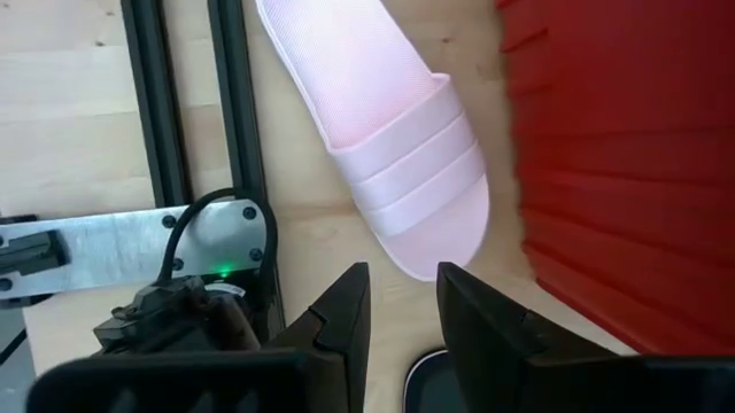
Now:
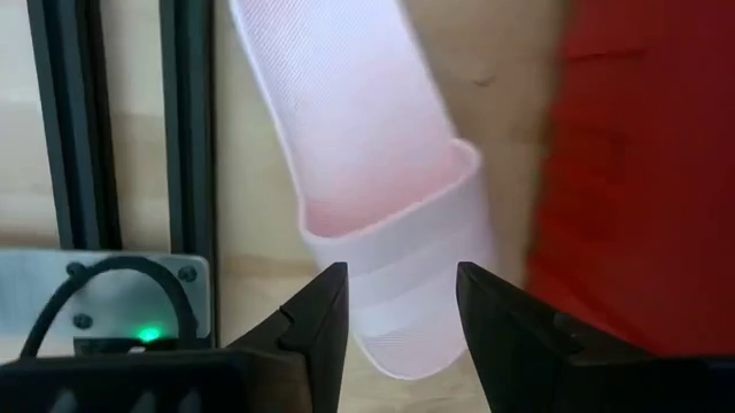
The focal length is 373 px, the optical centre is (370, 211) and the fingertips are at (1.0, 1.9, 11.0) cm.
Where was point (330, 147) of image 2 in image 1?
[335, 85]
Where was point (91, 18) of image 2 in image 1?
[165, 39]
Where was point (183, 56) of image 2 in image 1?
[229, 53]
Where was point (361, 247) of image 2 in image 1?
[371, 149]
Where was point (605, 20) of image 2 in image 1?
out of view
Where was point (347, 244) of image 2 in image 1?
[360, 149]
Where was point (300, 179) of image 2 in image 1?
[317, 111]
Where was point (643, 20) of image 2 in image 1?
out of view
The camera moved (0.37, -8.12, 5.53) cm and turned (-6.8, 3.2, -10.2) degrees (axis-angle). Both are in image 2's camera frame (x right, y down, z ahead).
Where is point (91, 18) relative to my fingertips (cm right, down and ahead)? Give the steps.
In image 1: (165, 39)
Lens distortion: small
With the camera's turn undone = (165, 39) rotated by (6.8, -3.2, 10.2) degrees = (163, -65)
Parallax in y = -65 - 18 = -83 px
Pixels from centre = -65 - 211 = -276 px
Depth = (focal length × move down - pixels from centre × move ahead) / parallax = (373 × (-8.12) - (-276) × 5.53) / (-83) = (-3028.76 - (-1526.28)) / (-83) = -1502.48 / (-83) = 18.1 cm
Right of the camera ≈ -13.8 cm
Down from the camera ≈ -9.5 cm
From the fingertips = (right, down, depth) - fingertips = (-13.8, -9.5, 18.1) - (1.0, 1.9, 11.0) = (-14.8, -11.4, 7.1) cm
Is that point where the fingertips would close? no
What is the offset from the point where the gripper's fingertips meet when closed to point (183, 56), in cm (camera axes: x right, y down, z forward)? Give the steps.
In image 1: (229, 53)
Lens distortion: small
With the camera's turn undone = (229, 53) rotated by (6.8, -3.2, 10.2) degrees = (232, -33)
Parallax in y = -33 - 56 = -89 px
Pixels from centre = -33 - 211 = -244 px
Depth = (focal length × move down - pixels from centre × move ahead) / parallax = (373 × (-8.12) - (-244) × 5.53) / (-89) = (-3028.76 - (-1349.32)) / (-89) = -1679.44 / (-89) = 18.9 cm
Right of the camera = (x - centre x) × depth / focal length = (183 - 370) × 18.9 / 373 = -9.5 cm
Down from the camera = (y - centre y) × depth / focal length = (56 - 211) × 18.9 / 373 = -7.9 cm
From the fingertips = (right, down, depth) - fingertips = (-9.5, -7.9, 18.9) - (1.0, 1.9, 11.0) = (-10.5, -9.8, 7.9) cm
Is that point where the fingertips would close? no
